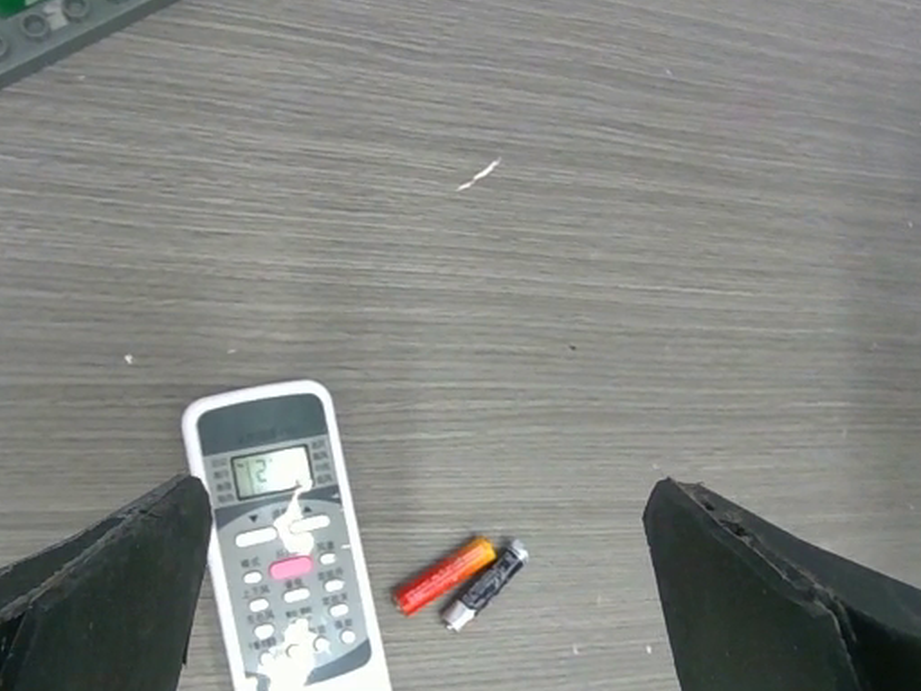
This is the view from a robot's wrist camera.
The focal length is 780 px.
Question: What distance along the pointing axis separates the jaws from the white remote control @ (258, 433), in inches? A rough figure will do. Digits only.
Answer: 3

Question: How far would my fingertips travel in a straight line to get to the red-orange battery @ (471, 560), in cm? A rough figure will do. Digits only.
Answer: 16

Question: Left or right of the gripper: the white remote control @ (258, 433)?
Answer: left

